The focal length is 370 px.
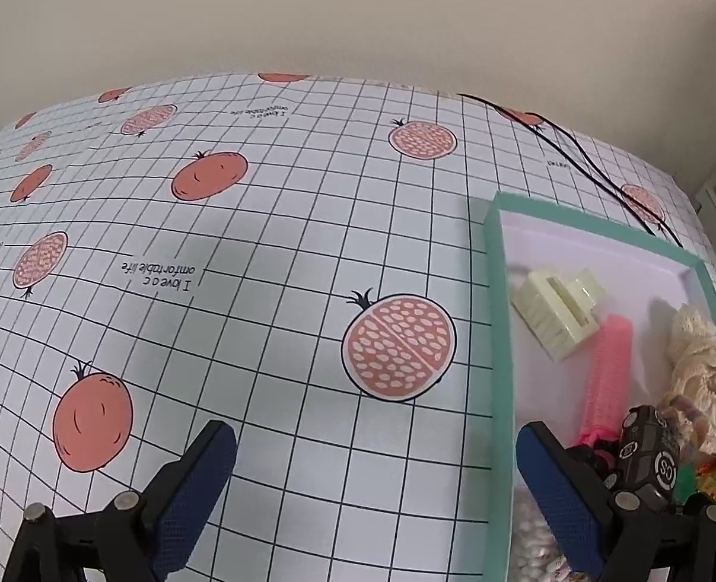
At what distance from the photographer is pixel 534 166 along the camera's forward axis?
320mm

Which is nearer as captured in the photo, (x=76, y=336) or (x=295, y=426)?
(x=295, y=426)

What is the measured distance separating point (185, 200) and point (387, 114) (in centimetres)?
21.9

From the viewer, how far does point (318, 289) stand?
0.228m

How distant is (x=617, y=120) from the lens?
0.378m

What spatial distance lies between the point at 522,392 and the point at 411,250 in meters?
0.119

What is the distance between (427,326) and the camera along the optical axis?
0.215m

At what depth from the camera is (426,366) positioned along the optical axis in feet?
0.659

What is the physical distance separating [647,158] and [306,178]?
1.666 feet

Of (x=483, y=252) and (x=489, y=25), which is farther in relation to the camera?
(x=489, y=25)

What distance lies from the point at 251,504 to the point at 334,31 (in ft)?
1.641

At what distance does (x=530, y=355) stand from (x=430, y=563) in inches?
5.30

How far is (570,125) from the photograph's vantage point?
1.354ft

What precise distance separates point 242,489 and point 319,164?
253mm

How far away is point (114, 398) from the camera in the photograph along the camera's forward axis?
180 millimetres

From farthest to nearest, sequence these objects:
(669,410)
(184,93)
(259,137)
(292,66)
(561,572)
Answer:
(292,66) > (184,93) > (259,137) > (669,410) > (561,572)

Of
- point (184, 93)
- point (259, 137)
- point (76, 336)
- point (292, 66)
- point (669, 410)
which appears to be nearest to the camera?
point (669, 410)

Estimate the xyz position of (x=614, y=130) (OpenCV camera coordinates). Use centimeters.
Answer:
(36.1, -24.2, 39.1)

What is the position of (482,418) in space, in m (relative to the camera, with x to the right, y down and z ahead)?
(0.069, 0.070, 0.184)

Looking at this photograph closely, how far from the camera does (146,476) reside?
15.7 cm

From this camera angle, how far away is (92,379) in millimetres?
185

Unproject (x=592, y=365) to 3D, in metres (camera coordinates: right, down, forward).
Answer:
(0.150, 0.044, 0.194)

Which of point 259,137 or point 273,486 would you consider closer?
point 273,486
